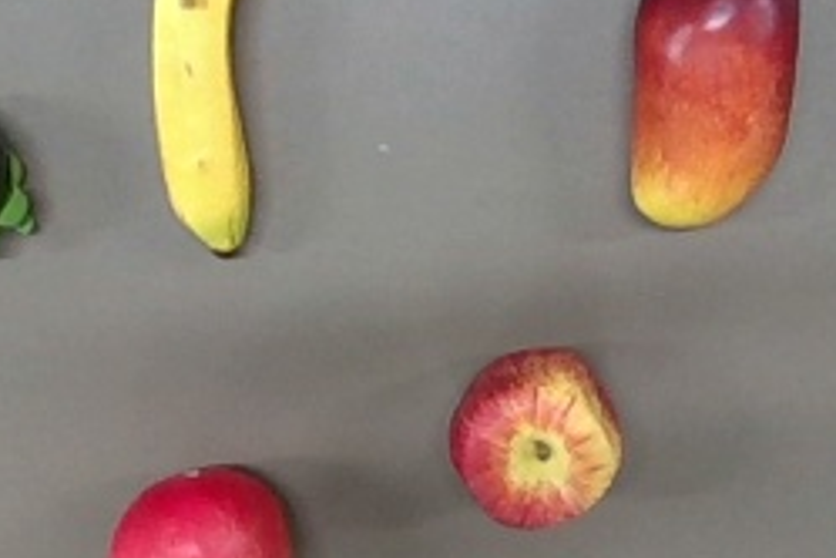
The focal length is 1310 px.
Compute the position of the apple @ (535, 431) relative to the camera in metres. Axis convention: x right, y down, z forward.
(0.051, 0.067, 0.517)
